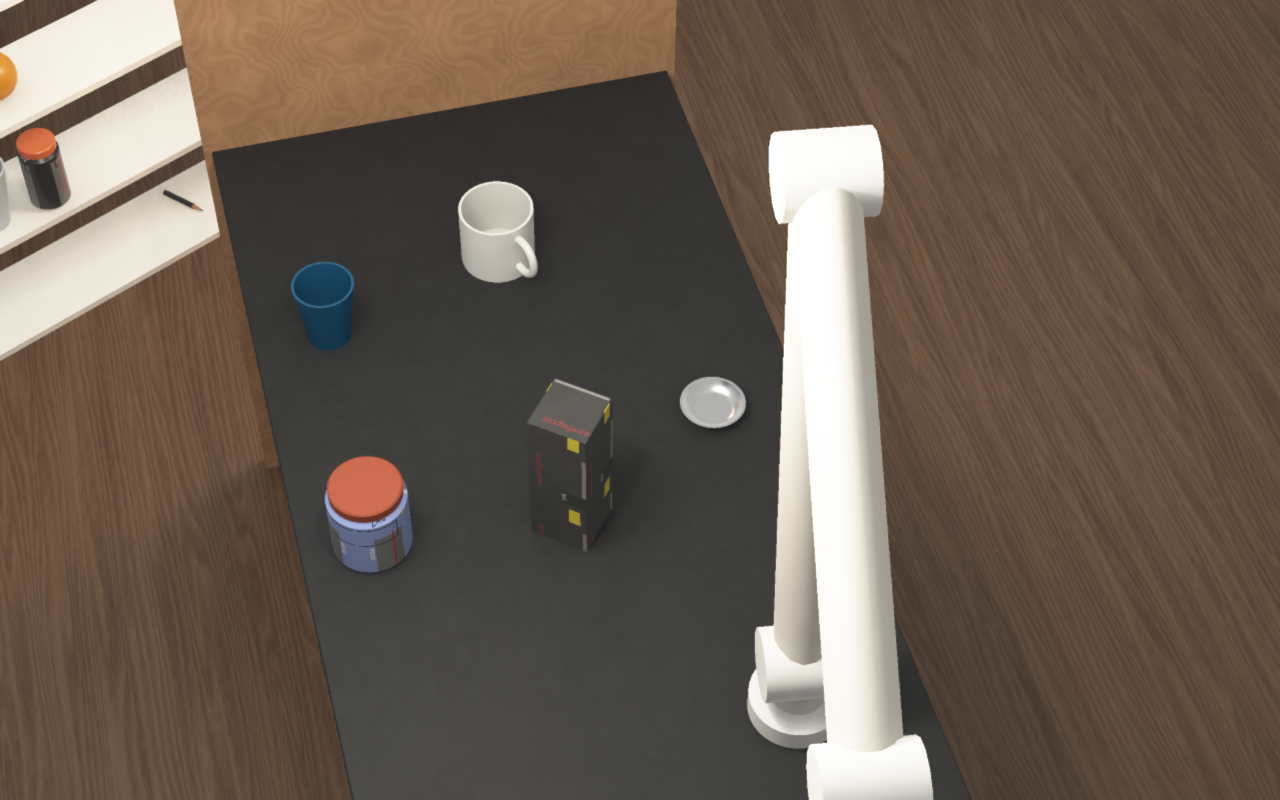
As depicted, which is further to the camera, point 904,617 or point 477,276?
point 904,617

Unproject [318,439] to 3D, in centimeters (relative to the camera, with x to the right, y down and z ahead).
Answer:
(-37.3, 4.6, 252.6)

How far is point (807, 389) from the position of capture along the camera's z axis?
1790 millimetres

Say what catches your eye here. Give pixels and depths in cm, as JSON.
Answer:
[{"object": "mug", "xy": [497, 232], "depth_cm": 273.3}, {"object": "bowl", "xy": [712, 402], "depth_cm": 256.3}]

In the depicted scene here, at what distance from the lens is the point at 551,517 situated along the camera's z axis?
2.408 meters

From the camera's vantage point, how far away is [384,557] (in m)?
2.386

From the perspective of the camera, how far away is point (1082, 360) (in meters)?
3.499

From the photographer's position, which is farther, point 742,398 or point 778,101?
point 778,101

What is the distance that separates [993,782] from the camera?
3010 millimetres

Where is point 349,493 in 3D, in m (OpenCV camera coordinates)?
(-0.313, 0.101, 2.344)

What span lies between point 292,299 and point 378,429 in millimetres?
235

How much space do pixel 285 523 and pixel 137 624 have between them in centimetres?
26.8

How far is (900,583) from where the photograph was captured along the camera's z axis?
10.563ft

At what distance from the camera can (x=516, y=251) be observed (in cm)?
265.3

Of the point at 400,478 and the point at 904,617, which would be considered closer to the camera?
the point at 400,478

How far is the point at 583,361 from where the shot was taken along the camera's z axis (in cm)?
260.6

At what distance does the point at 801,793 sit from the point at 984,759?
33.80 inches

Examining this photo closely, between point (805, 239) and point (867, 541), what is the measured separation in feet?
0.873
